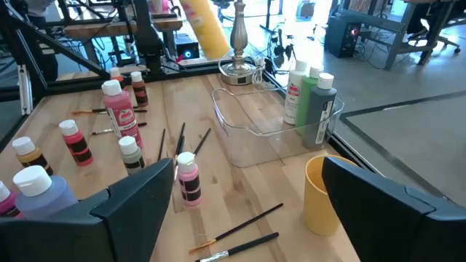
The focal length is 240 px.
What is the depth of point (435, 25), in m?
3.00
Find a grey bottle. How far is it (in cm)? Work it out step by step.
Position in the image: (319, 108)
Opposite edges: (310, 149), (328, 73)
Apparent size = sqrt((328 - 310)^2 + (149 - 73)^2) = 78 px
Physical size ≈ 16.5 cm
Distance = focal length * physical size / apparent size = 240 * 16.5 / 78 = 50.8 cm
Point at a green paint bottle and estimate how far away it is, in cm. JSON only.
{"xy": [311, 80], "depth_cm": 48.8}
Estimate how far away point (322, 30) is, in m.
4.38
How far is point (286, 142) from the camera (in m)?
0.49
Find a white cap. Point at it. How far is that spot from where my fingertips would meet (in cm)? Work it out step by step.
Where the fingertips would meet: pixel (254, 170), depth ≈ 10.9 cm
White cap: pixel (31, 179), depth ≈ 24.7 cm
Ahead = object depth - fingertip depth = 24.7 - 10.9 = 13.8 cm
Right of the fingertips ≈ -22.1 cm
Down from the fingertips ≈ 3.4 cm
Straight-line distance = sqrt(ahead^2 + right^2 + down^2) = sqrt(13.8^2 + (-22.1)^2 + 3.4^2) = 26.3 cm
